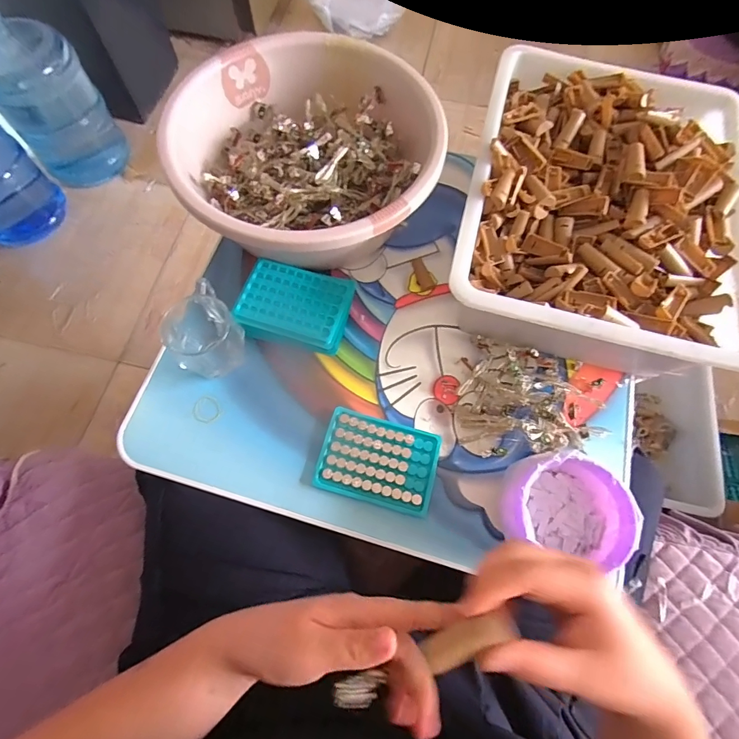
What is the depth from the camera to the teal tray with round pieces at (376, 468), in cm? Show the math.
Opposite edges: (322, 445), (435, 478)
Physical size parallel to the image plane ~ 13.6 cm
Size in the image = sqrt((435 - 322)**2 + (478 - 445)**2) = 118 px
Focal length ~ 400 px
Distance from the camera = focal length * physical size / size in the image = 400 * 13.6 / 118 = 46.1 cm
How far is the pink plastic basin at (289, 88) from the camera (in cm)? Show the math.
Opposite edges: (157, 146), (448, 146)
Physical size parallel to the image plane ~ 38.4 cm
Size in the image = 448 - 157 = 291 px
Distance from the camera = focal length * physical size / size in the image = 400 * 38.4 / 291 = 52.8 cm
